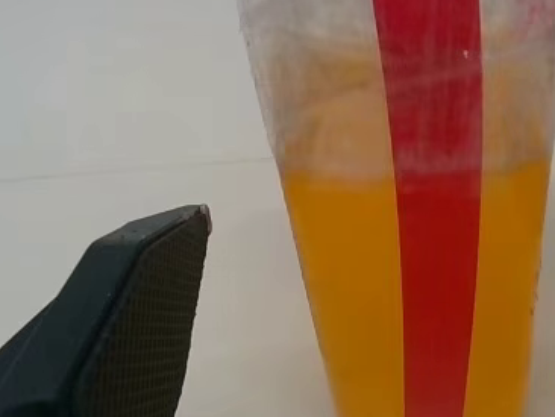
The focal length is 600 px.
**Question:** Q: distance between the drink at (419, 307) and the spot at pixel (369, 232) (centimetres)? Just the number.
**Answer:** 1.8

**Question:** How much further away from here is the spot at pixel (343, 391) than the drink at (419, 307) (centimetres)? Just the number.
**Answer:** 2.2

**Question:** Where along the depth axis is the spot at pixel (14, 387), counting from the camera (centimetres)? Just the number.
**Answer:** 6.2

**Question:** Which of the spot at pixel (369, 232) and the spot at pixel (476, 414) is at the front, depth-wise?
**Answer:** spot at pixel (369, 232)

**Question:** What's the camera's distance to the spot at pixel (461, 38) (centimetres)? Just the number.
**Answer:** 7.5

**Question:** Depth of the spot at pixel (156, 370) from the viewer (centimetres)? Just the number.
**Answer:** 8.0

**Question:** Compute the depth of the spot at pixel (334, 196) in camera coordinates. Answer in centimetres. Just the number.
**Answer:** 9.3

